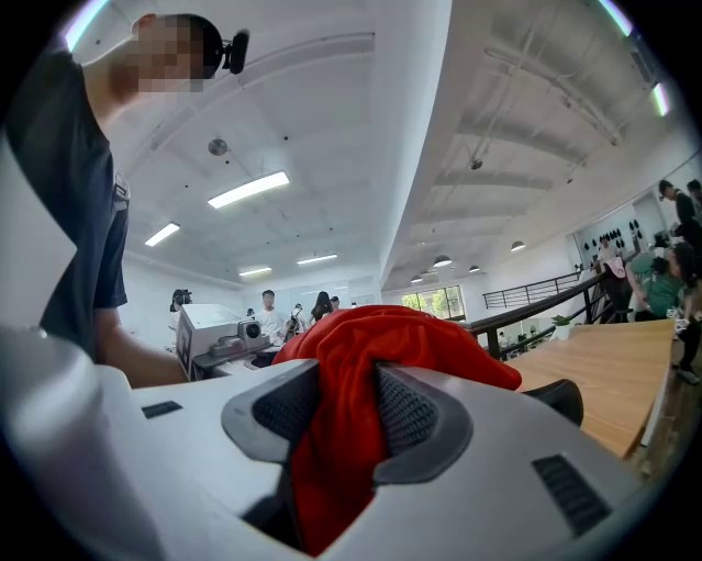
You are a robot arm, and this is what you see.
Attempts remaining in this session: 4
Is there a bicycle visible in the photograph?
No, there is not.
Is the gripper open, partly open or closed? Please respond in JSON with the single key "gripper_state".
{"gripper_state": "partly open"}
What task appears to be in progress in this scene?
Handling a red cloth item
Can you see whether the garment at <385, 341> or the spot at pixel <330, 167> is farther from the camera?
The spot at pixel <330, 167>.
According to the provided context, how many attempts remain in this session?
There are 4 attempts remaining in this session.
